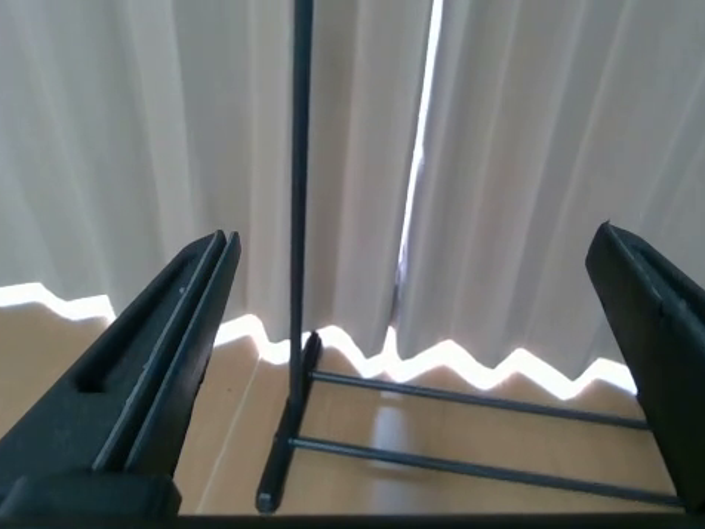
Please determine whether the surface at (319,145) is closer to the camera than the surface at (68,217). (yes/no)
Yes.

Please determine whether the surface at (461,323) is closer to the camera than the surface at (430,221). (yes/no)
No.

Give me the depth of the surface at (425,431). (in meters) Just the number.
0.953

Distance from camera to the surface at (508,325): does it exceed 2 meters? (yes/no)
No.

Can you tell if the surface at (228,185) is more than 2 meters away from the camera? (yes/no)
No.

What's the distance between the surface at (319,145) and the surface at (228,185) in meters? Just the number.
0.197

